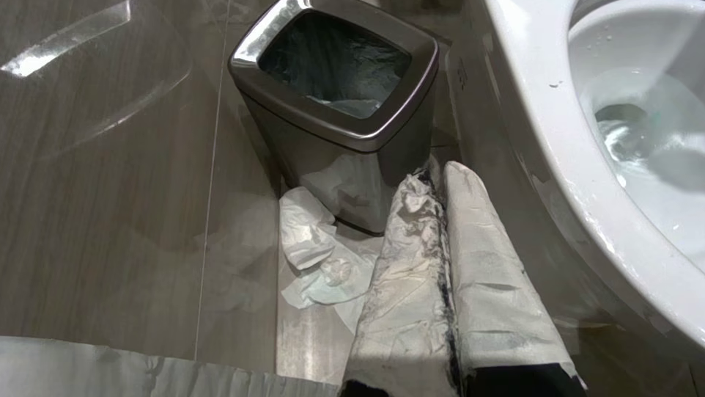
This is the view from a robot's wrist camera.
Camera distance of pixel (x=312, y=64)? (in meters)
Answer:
Approximately 0.687 meters
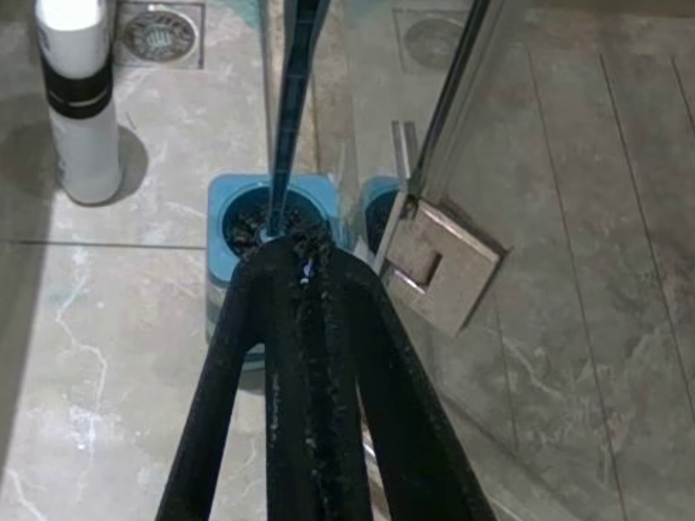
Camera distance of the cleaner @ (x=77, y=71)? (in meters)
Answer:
Approximately 0.716 meters
